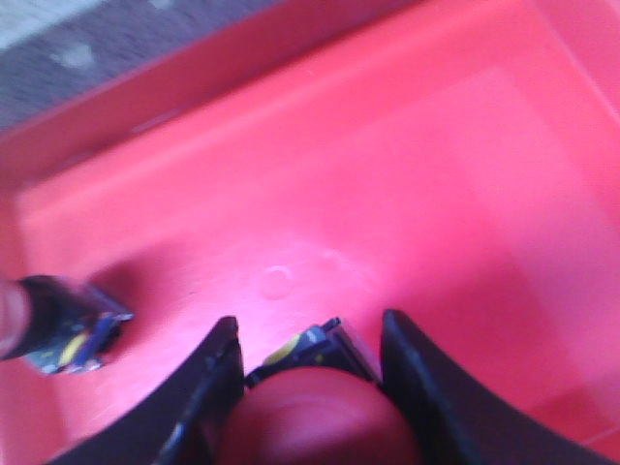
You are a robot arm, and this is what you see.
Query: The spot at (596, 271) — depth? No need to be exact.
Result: 0.20 m
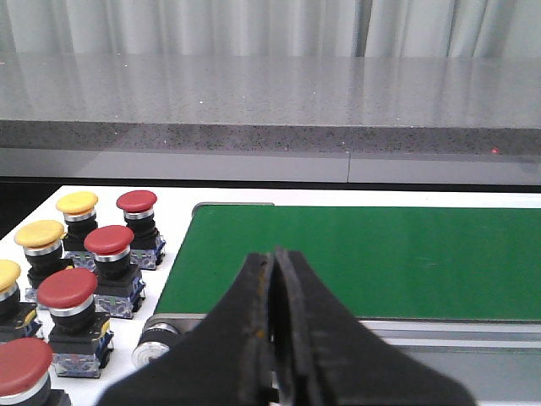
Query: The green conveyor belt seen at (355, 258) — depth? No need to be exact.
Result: 0.33 m
